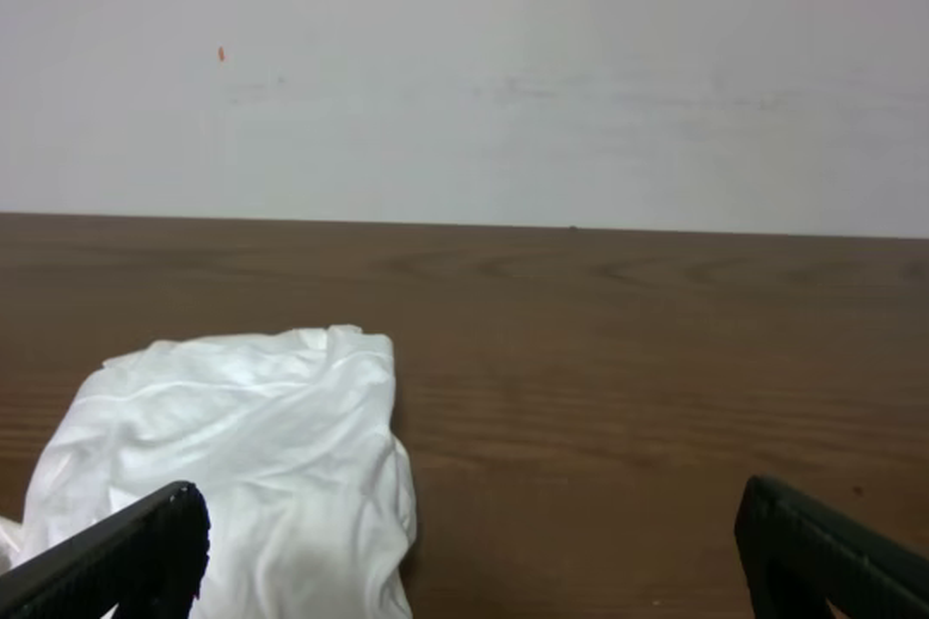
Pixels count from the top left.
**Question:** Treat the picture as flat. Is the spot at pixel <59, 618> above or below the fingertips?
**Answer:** below

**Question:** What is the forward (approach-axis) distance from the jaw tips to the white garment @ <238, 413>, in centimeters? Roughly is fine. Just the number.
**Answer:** 16

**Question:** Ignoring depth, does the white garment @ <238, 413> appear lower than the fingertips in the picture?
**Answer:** nope

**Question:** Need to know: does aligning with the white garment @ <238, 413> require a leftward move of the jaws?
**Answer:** yep

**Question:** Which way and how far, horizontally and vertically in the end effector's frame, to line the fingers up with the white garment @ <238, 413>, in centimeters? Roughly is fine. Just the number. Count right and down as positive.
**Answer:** [-11, 10]

